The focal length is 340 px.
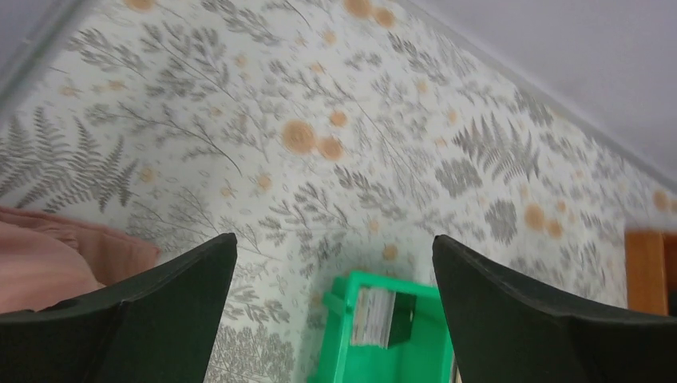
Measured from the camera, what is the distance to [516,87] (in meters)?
0.510

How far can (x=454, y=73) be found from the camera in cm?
47.4

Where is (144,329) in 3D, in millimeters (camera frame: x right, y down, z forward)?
(-45, 31, 79)

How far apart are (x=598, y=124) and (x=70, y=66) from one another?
0.710m

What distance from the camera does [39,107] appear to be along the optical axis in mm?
314

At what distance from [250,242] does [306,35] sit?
0.818ft

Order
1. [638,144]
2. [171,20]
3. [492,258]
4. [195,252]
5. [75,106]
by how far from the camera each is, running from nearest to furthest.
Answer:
[195,252] < [75,106] < [171,20] < [492,258] < [638,144]

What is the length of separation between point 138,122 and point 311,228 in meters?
0.207

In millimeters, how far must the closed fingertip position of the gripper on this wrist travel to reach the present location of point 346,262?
252

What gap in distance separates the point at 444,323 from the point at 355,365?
11.3cm

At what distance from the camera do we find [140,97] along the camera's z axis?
1.124ft

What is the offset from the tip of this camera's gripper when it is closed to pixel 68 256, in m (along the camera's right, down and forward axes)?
(-0.178, 0.022, 0.076)

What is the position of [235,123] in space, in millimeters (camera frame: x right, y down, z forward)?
(-114, -78, 370)

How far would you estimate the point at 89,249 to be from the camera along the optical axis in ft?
1.002

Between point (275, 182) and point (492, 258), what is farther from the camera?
point (492, 258)

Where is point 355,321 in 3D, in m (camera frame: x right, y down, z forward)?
(0.014, 0.118, 0.321)

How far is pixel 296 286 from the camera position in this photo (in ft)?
1.224

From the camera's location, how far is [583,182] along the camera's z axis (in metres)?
0.535

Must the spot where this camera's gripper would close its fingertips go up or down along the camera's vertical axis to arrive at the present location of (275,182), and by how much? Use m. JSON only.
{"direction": "up", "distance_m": 0.033}

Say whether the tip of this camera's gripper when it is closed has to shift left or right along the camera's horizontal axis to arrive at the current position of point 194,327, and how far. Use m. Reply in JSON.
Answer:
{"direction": "left", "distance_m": 0.043}

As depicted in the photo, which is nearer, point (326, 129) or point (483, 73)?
point (326, 129)

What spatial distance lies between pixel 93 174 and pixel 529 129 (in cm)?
55.6

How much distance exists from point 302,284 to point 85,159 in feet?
0.803

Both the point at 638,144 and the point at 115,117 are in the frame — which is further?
the point at 638,144

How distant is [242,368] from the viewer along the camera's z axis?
1.133 feet

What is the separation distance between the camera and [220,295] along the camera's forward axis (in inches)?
5.10

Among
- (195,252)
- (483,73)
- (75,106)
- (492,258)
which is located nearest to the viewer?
(195,252)
